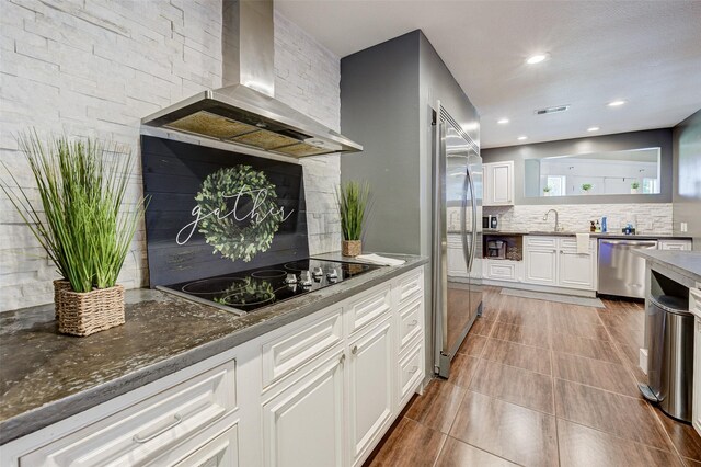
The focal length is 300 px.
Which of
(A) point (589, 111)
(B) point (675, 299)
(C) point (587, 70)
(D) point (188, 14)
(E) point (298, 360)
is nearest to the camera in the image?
(E) point (298, 360)

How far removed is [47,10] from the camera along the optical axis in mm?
1050

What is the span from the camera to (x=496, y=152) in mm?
5875

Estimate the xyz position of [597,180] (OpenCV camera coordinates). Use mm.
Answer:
(4387, -944, 5410)

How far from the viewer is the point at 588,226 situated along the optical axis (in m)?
5.13

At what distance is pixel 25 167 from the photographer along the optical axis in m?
1.01

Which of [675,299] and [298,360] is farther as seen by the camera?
[675,299]

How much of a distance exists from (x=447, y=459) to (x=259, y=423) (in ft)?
3.79

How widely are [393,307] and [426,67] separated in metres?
1.75

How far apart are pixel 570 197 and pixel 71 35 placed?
6344 millimetres

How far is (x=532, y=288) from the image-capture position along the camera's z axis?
196 inches

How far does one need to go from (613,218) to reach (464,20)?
4.72 metres

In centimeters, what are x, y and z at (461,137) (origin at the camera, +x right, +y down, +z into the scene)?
(93, -81, 256)

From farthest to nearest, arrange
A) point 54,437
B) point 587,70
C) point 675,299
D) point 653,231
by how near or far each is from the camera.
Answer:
point 653,231, point 587,70, point 675,299, point 54,437

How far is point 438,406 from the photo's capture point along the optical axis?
6.48 feet

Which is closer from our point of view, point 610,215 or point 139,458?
point 139,458

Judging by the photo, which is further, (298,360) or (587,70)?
(587,70)

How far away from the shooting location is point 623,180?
205 inches

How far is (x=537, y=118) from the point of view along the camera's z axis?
415 cm

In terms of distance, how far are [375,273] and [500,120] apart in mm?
3712

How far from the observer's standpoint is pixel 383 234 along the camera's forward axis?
229 cm

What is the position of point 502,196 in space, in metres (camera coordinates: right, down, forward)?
(2.75, -0.66, 5.52)

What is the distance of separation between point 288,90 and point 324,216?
2.95 ft
